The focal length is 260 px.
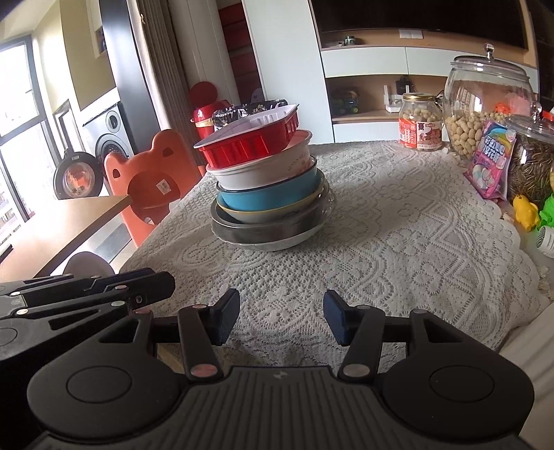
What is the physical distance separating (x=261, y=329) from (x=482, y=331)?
23.2 cm

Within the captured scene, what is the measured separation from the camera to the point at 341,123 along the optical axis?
1683 millimetres

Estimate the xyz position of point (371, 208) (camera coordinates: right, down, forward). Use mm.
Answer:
(145, -40, 397)

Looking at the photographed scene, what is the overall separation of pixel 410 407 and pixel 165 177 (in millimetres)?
906

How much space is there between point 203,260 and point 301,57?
5.446ft

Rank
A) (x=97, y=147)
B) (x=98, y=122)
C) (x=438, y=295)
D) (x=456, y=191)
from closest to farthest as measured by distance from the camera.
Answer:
(x=438, y=295)
(x=456, y=191)
(x=98, y=122)
(x=97, y=147)

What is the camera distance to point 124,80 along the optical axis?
1349mm

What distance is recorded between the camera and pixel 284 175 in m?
0.30

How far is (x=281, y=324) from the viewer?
0.26 meters

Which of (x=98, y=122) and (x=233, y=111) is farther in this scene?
(x=98, y=122)

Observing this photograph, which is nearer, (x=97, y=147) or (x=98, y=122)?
(x=98, y=122)

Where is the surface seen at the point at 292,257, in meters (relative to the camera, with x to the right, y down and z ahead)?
(0.015, 0.032, 0.342)

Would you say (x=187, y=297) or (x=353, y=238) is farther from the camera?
(x=353, y=238)

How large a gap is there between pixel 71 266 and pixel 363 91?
208.8 cm

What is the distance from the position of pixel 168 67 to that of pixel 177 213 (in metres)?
1.49

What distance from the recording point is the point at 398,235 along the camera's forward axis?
332 mm

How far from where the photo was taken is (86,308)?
88 mm

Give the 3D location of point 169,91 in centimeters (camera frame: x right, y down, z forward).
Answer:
(-74.6, -94.9, 142.3)

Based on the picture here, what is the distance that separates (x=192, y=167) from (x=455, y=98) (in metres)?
0.80

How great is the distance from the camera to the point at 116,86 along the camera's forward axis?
55.39 inches

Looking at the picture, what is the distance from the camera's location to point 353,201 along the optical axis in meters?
0.43

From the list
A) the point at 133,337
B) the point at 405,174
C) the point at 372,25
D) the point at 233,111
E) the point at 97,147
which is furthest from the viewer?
the point at 97,147

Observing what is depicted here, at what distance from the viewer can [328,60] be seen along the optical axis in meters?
1.43
